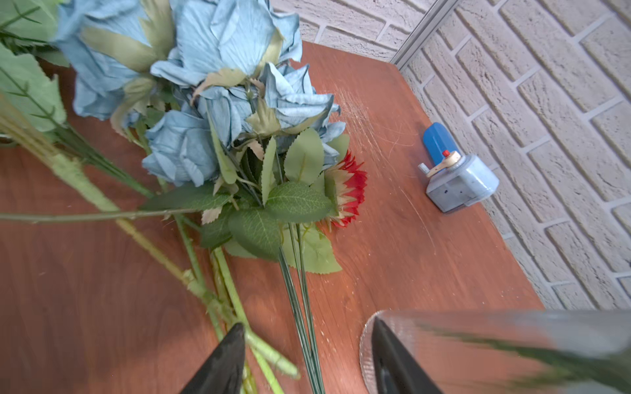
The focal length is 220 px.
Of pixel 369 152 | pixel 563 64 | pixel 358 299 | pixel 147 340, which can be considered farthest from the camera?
pixel 563 64

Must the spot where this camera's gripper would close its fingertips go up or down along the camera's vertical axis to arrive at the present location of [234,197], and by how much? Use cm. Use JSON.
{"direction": "up", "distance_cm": 5.4}

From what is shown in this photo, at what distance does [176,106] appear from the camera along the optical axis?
0.156 meters

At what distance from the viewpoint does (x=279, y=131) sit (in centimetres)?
16.7

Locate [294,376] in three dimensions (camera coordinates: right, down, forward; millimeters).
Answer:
(-12, 130, 177)

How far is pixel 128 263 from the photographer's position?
16.9cm

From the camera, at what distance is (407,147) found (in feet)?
1.439

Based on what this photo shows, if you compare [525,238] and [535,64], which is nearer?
[535,64]

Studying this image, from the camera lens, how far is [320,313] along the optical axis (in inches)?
8.70

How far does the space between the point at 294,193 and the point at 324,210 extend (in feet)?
0.083

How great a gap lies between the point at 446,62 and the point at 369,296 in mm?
575

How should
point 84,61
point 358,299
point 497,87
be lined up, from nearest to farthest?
1. point 84,61
2. point 358,299
3. point 497,87

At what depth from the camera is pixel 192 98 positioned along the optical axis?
142 mm

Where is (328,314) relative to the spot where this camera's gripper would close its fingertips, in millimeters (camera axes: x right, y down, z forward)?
(18, 55, 129)

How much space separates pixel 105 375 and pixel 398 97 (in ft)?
1.978

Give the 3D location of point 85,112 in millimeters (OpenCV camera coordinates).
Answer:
(-141, -53, 139)

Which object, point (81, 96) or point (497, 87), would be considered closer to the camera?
point (81, 96)

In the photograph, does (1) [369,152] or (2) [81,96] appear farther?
(1) [369,152]

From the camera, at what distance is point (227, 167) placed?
0.144 m

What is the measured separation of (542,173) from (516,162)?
4.7 cm

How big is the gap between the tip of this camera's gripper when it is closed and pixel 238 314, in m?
0.111

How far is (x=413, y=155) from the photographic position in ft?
1.430

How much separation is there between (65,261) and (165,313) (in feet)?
0.245

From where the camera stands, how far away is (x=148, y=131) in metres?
0.136

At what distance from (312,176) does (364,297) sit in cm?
15.1

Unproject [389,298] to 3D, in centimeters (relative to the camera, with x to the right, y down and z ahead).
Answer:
(9.5, 10.8, 26.6)

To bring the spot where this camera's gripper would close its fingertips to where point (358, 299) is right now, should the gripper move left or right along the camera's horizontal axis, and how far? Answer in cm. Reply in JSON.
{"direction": "right", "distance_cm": 5.4}
